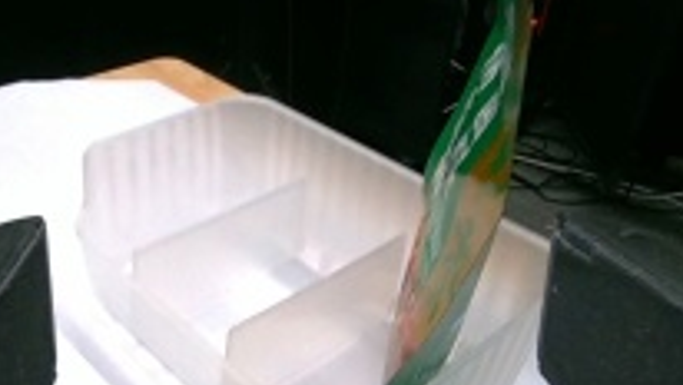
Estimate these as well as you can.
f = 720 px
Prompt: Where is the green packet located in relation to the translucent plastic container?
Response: The green packet is standing partly inside the translucent plastic container.

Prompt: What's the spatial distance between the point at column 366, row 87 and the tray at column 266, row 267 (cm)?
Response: Somewhere around 152.1 cm.

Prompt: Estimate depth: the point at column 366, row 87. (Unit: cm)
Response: It's roughly 192.6 cm from the lens.

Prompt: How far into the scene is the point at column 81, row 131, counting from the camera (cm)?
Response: Maybe 58.3 cm.

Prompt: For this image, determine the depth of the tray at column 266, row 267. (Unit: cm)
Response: Its depth is about 44.2 cm.

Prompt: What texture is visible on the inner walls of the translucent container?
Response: The inner walls of the container have vertical ridges.

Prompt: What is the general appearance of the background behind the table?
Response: The background is dark, with some loose cables visible on the right side.

